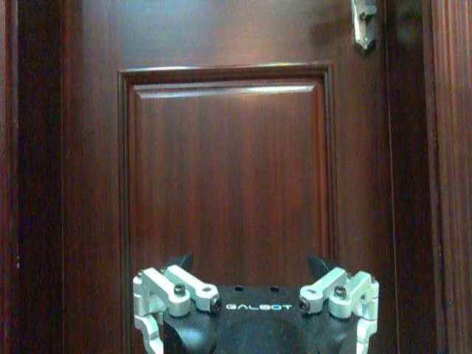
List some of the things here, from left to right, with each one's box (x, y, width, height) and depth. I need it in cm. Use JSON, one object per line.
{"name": "brown wooden door", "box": [62, 0, 334, 353], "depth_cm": 49.2}
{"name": "silver metal door handle", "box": [351, 0, 26, 52], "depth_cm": 49.0}

